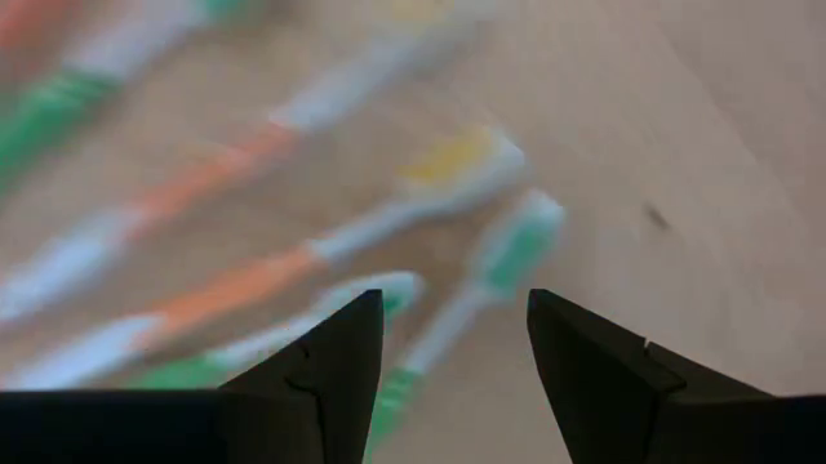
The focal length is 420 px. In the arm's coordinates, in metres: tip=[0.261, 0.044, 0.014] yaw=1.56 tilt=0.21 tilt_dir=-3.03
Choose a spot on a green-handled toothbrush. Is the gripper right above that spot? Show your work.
Green-handled toothbrush: pixel (518, 244)
Going straight down, the gripper lands at: (450, 282)
Error right in the image ~ 0.021 m
Error up in the image ~ 0.012 m
Image right, in the arm's axes = (cos(yaw), sin(yaw)) = (cos(1.56), sin(1.56)) = (0.011, 1.000)
Image up, in the arm's axes = (-sin(yaw), cos(yaw)) = (-1.000, 0.011)
Move = error right * image right + error up * image up = 0.021 * (0.011, 1.000) + 0.012 * (-1.000, 0.011) = (-0.012, 0.021) m
Target = tip + move = (0.261, 0.044) + (-0.012, 0.021) = (0.249, 0.065) m
Length of the move = sqrt((-0.012)**2 + 0.021**2) = 0.024 m
Lined up (within 0.02 m)? 0.024 >= 0.02, so no
